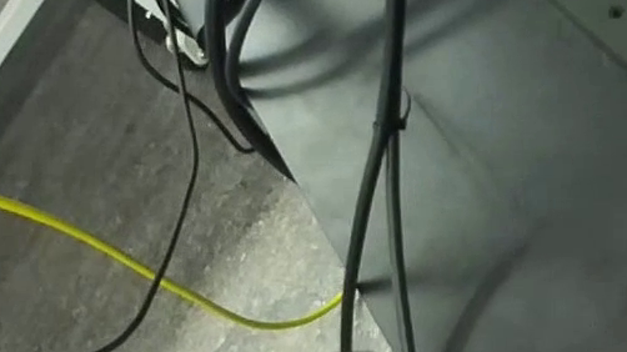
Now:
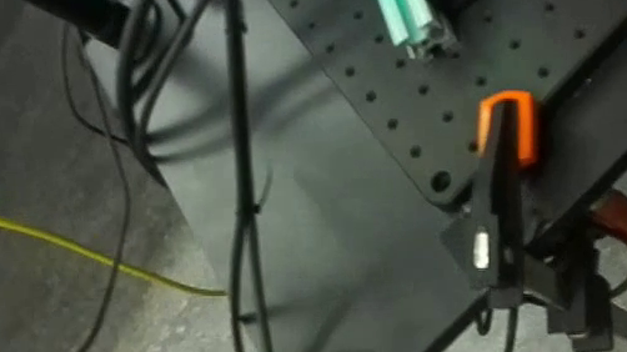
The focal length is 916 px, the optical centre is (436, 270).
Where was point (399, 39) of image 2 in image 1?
out of view
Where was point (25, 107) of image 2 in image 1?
[69, 128]
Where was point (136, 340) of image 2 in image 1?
out of view
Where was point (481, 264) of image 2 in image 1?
out of view
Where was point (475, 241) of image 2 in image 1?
out of view
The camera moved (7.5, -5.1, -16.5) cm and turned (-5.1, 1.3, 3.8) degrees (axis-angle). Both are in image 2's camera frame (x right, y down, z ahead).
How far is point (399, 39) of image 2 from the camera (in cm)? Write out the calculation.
Match in image 1: out of view, so can't triangulate
Depth ≈ 47.5 cm
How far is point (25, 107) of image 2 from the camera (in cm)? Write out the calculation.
Match in image 1: (69, 128)
Lens distortion: small
With the camera's turn undone = (69, 128) rotated by (5.1, -1.3, -3.8) degrees = (27, 68)
Disparity in y = 68 - 107 = -39 px
Pixels from centre = 68 - 270 = -202 px
Depth = (focal length · move down - pixels from centre · move ahead) / disparity = (916 · (-5.1) - (-202) · (-16.5)) / (-39) = (-4671.6 - 3333) / (-39) = -8004.6 / (-39) = 205.2 cm
